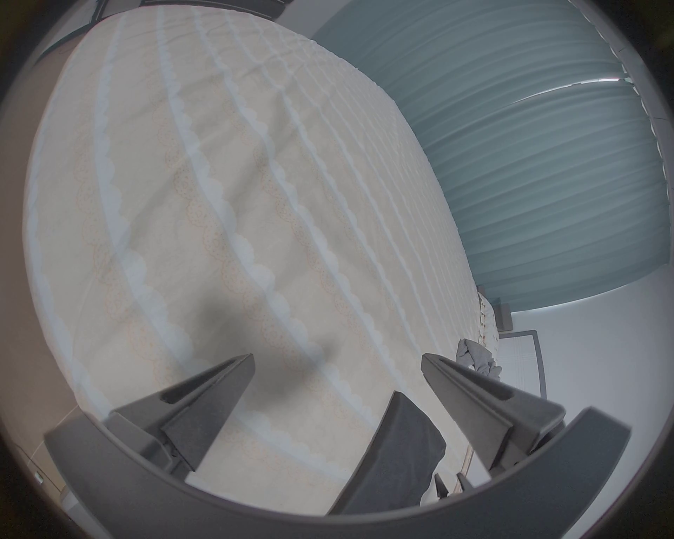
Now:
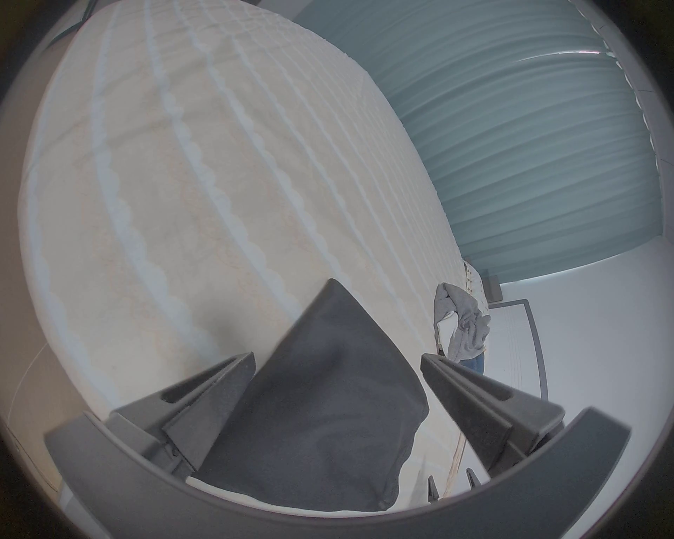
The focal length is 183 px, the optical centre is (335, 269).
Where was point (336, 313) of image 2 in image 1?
[401, 417]
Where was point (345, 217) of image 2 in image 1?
[406, 329]
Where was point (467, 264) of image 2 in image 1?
[481, 297]
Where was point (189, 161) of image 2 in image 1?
[300, 346]
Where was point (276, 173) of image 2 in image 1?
[363, 318]
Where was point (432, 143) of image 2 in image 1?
[453, 175]
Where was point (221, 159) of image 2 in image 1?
[324, 328]
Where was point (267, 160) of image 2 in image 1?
[356, 308]
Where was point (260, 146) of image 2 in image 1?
[349, 293]
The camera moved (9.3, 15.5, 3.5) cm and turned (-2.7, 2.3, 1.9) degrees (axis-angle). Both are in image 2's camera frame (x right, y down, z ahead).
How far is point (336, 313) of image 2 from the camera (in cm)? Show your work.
Match in image 1: (401, 417)
Lens distortion: too large to triangulate
Depth by eye ≈ 18.9 cm
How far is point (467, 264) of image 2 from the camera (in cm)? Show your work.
Match in image 1: (481, 297)
Lens distortion: too large to triangulate
Depth by eye ≈ 117.9 cm
